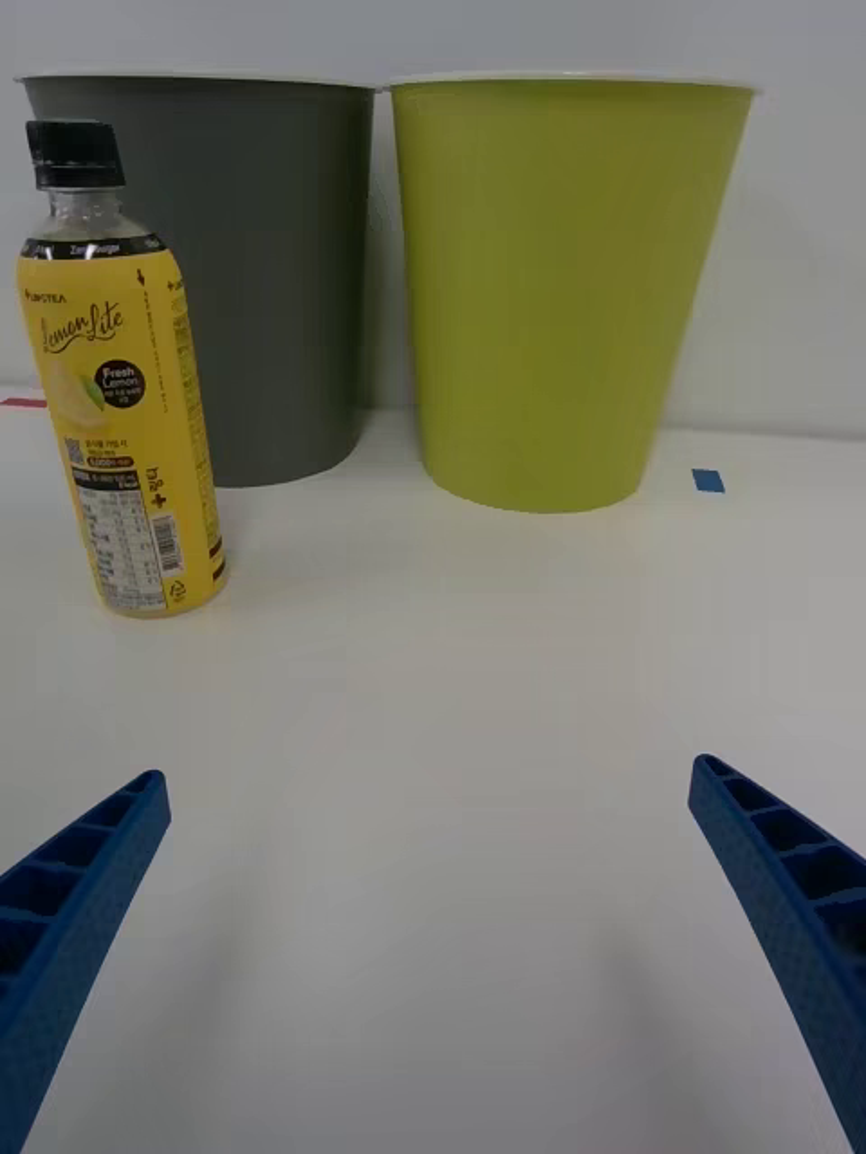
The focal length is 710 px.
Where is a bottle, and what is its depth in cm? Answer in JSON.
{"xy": [123, 431], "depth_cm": 29.3}
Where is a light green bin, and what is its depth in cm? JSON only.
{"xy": [561, 280], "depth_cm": 37.1}
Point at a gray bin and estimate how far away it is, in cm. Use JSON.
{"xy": [253, 271], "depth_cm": 39.8}
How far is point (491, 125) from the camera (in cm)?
33.4
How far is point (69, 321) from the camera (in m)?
0.267
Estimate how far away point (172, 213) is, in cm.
37.1
